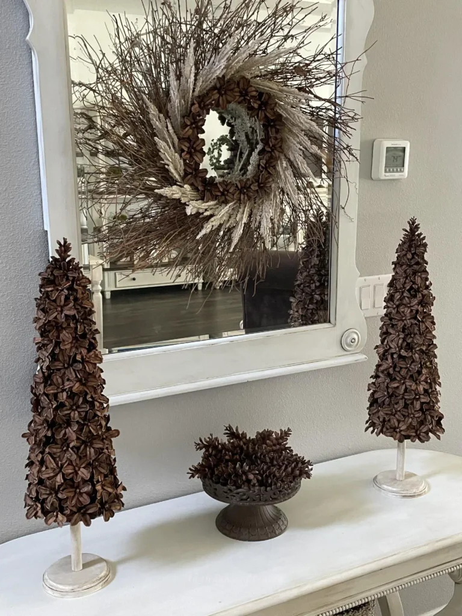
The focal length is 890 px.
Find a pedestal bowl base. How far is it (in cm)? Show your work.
Pixel: (251, 521)
Opposite edges: (216, 521), (287, 522)
Size in the image = sqrt((287 - 216)^2 + (522 - 521)^2) = 71 px
Physical size: about 15.7 cm
Depth = focal length * physical size / size in the image = 890 * 15.7 / 71 = 196.8 cm
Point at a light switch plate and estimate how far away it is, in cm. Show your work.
Pixel: (372, 293)
Opposite edges: (367, 316), (376, 276)
Size in the image = sqrt((376 - 367)^2 + (316 - 276)^2) = 41 px
Physical size: about 10.8 cm
Depth = focal length * physical size / size in the image = 890 * 10.8 / 41 = 234.4 cm
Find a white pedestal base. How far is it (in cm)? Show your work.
Pixel: (76, 579)
Opposite edges: (43, 584), (110, 570)
Size in the image = sqrt((110 - 43)^2 + (584 - 570)^2) = 68 px
Physical size: about 13.9 cm
Depth = focal length * physical size / size in the image = 890 * 13.9 / 68 = 181.9 cm
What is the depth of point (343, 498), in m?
2.139
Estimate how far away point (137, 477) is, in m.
2.130
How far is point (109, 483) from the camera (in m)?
1.789
